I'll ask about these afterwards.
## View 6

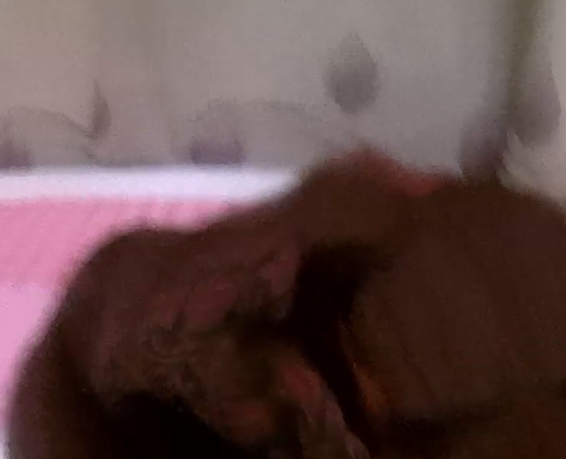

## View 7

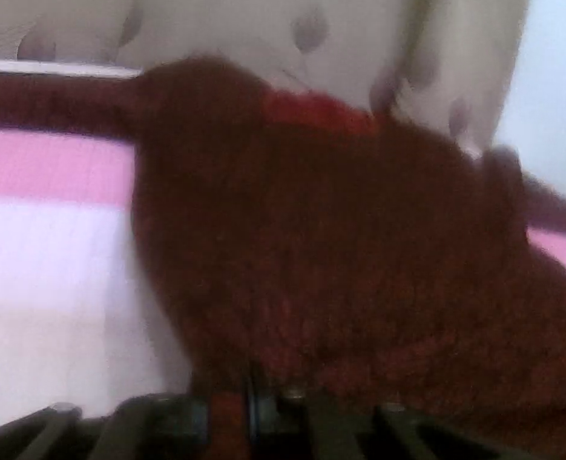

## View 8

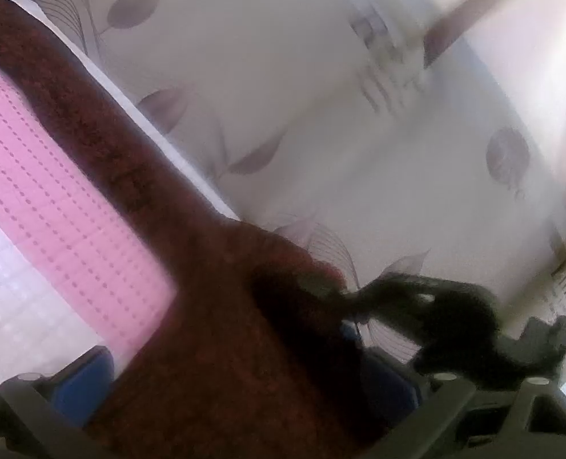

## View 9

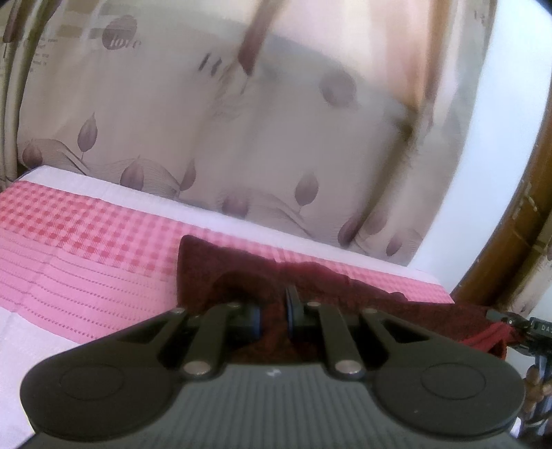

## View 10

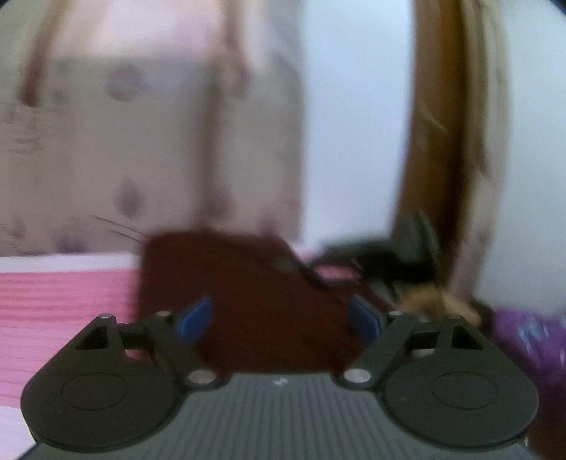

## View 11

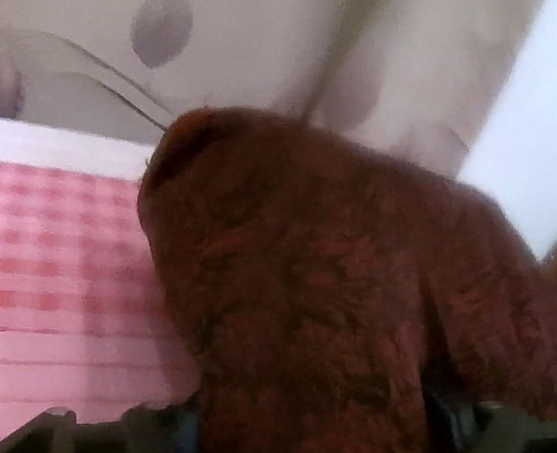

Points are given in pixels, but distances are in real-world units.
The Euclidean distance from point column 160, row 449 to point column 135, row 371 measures 142 mm.
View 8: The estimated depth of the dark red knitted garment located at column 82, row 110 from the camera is 319 mm.
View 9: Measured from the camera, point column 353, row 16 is 368 mm away.
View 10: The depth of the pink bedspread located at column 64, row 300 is 281 mm.
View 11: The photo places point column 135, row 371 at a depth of 209 mm.
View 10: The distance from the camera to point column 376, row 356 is 67 mm.
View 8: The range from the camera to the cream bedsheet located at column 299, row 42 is 519 mm.
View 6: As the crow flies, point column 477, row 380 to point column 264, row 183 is 366 mm.
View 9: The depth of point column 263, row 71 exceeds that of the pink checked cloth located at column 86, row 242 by 97 mm.
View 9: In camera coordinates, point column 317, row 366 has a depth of 60 mm.
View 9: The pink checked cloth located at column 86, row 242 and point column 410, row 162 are 622 mm apart.
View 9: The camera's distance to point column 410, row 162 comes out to 490 mm.
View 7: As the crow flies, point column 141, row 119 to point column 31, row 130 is 102 mm.
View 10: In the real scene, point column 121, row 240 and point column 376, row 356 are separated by 526 mm, point to point.
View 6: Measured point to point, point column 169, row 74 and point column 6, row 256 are 239 mm apart.
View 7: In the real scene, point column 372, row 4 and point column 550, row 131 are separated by 486 mm, point to point.
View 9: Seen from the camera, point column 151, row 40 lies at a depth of 347 mm.
